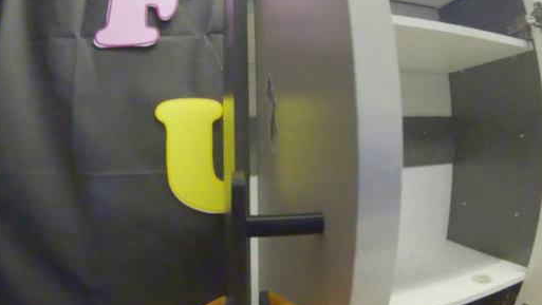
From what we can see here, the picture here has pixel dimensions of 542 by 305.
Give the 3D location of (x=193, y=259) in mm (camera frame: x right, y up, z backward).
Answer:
(-153, -250, -649)

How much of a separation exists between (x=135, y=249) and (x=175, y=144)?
26.3 cm

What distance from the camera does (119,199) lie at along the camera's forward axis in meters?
0.617

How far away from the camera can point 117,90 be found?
612 millimetres

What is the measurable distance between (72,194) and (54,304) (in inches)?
12.47

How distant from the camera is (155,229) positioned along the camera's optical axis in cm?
63.1

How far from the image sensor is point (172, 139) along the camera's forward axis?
61.8 centimetres

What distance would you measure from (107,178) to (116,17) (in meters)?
0.383

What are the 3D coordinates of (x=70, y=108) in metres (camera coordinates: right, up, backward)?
(-0.401, 0.096, -0.588)

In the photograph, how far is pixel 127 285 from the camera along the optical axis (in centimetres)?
62.4

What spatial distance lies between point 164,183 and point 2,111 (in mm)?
402

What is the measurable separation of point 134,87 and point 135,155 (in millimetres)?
155

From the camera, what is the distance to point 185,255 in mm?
645

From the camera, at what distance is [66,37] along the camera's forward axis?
57.4 centimetres

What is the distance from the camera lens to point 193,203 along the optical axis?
0.631m

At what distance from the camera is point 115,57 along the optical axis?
60.6 centimetres

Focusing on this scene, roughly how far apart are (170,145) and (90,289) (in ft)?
1.350

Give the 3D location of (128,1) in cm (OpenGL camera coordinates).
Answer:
(-29.9, 36.3, -60.5)
